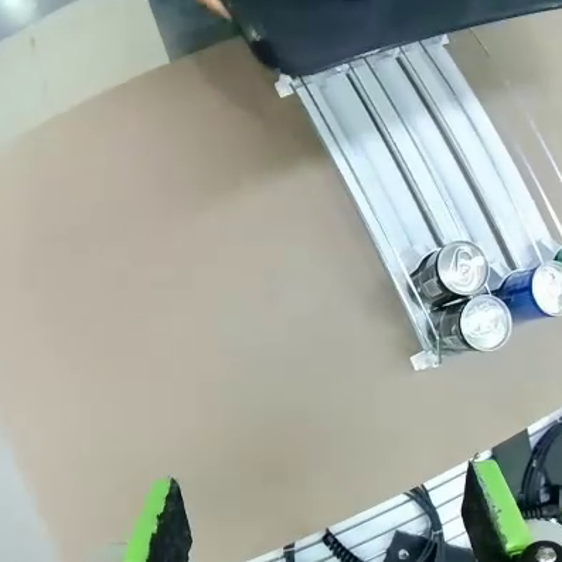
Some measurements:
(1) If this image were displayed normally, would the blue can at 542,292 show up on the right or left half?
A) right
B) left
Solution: A) right
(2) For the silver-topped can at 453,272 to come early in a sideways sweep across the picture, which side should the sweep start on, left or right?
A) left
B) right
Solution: B) right
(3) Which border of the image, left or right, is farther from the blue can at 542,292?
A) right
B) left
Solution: B) left
